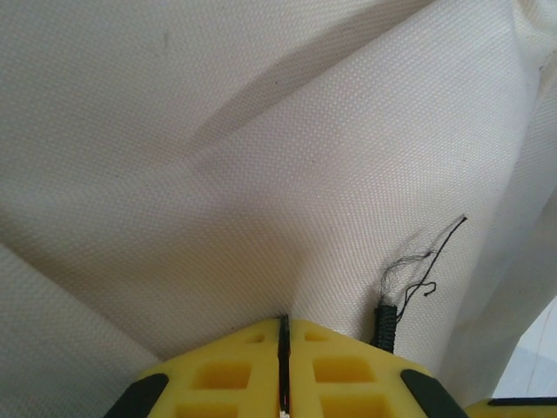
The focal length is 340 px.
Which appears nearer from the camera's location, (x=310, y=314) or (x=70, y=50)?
(x=70, y=50)

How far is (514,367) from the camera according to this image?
0.605 ft

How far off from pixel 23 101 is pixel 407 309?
4.50 inches

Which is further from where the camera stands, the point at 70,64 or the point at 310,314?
the point at 310,314

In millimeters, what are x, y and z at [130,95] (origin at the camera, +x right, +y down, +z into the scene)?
(-31, -23, 71)

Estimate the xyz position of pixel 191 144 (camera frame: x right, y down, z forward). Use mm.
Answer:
(-20, -14, 76)

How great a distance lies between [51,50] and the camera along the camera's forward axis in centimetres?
6.4

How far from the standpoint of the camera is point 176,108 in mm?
74

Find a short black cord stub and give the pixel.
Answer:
(385,318)

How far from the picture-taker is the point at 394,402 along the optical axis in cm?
5.5

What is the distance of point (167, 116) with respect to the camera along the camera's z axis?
0.074 m

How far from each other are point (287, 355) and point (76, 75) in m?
0.073

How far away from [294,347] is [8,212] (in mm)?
62

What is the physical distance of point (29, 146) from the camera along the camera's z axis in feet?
0.211

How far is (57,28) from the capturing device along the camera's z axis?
6.4 cm

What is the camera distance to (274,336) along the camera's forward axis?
3.08 inches

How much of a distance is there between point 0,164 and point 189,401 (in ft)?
0.181
